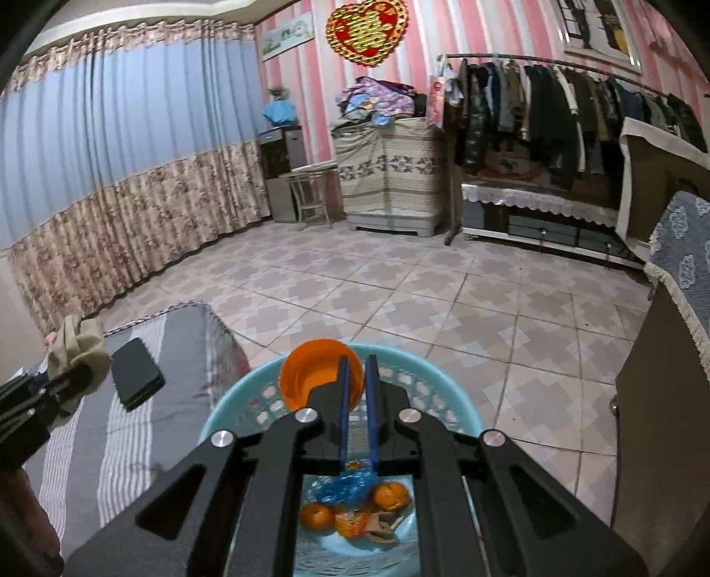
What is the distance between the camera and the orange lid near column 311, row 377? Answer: ~11.7cm
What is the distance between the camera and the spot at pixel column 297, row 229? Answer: ~251.1cm
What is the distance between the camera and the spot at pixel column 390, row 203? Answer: ~192.7cm
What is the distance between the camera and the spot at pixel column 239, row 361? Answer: ~49.8cm
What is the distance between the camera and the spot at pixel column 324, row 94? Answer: ~216.3cm
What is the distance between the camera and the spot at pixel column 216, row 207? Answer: ~246.1cm
